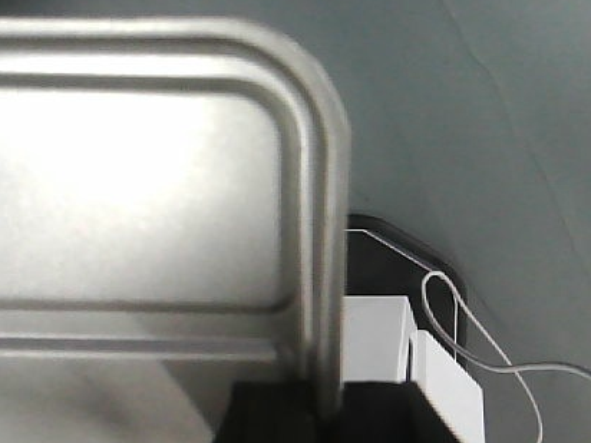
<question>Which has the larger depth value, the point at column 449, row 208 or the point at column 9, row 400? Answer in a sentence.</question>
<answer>Of the point at column 449, row 208 and the point at column 9, row 400, the one farther from the camera is the point at column 449, row 208.</answer>
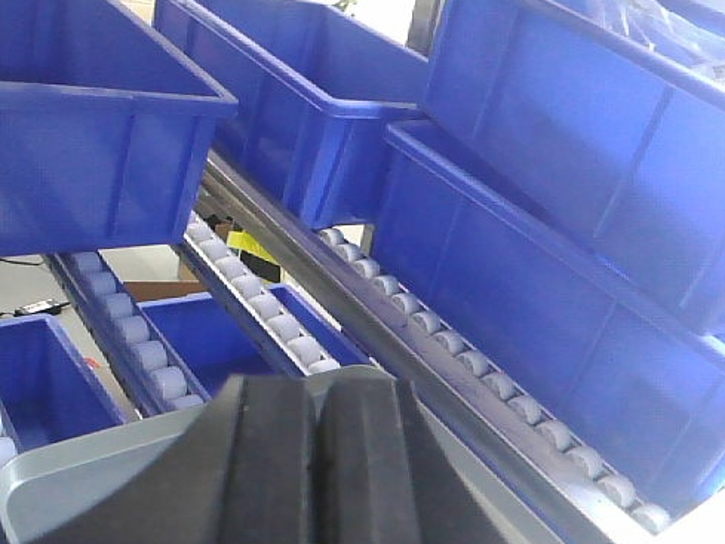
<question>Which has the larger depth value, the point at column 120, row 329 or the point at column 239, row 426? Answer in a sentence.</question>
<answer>Of the point at column 120, row 329 and the point at column 239, row 426, the one farther from the camera is the point at column 120, row 329.</answer>
